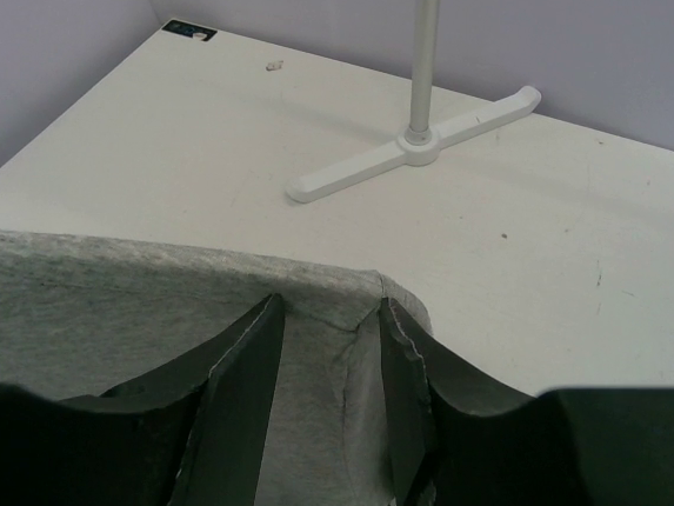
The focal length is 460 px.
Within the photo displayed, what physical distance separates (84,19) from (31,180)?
293mm

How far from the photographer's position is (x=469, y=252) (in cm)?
53.4

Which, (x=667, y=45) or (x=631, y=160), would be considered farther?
(x=631, y=160)

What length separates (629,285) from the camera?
1.604 feet

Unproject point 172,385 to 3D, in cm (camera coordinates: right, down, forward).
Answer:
(-2.8, 2.2, 7.8)

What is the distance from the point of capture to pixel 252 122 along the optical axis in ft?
2.281

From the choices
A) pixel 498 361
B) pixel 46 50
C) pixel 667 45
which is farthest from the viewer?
pixel 46 50

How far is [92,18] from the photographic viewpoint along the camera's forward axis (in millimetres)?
777

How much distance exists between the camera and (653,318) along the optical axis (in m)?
0.466

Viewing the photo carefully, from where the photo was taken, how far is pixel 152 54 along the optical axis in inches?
32.27

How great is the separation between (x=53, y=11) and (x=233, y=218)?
0.464 metres

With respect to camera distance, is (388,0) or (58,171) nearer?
(388,0)

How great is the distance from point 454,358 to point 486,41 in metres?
0.630

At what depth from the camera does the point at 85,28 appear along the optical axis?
0.774 metres

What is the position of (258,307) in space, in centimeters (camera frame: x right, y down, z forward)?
(-2.2, 1.6, 13.2)

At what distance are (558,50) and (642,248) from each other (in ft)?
0.880

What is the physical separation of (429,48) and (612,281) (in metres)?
0.321

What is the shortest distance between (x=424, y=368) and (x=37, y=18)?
86.3cm

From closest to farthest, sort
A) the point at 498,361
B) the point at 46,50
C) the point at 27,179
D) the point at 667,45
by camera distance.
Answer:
1. the point at 498,361
2. the point at 667,45
3. the point at 27,179
4. the point at 46,50

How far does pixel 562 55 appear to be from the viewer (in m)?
0.574

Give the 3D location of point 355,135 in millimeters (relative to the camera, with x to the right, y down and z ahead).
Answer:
(27, -166, 656)

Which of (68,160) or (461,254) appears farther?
(68,160)

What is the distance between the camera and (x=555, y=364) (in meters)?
0.454
